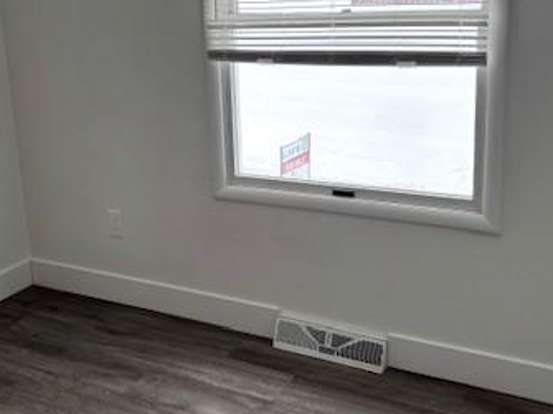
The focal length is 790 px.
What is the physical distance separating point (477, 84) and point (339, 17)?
0.55m

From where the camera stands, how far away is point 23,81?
3.74 meters

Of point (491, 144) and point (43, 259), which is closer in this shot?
point (491, 144)

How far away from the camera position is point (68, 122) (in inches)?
145

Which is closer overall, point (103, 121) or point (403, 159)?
point (403, 159)

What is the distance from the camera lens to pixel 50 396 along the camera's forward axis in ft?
10.0

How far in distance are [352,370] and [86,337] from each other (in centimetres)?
118

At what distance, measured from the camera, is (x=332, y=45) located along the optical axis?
2.97 m

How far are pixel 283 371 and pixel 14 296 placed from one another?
1547mm

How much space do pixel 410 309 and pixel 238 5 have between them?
137cm

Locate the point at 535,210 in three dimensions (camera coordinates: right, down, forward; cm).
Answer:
(89, 1, 285)

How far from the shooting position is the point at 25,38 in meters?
3.66

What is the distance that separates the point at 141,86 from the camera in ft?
11.3

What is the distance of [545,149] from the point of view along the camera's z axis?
2.78 m

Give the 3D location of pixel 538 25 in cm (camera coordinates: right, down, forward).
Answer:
(85, -60, 267)

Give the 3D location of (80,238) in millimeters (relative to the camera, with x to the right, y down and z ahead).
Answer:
(-975, 157, 3873)

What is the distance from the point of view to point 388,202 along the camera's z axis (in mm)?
3106

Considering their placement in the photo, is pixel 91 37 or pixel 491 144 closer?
pixel 491 144

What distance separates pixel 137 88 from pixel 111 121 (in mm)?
228

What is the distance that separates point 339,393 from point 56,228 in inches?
66.6

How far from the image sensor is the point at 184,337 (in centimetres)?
351
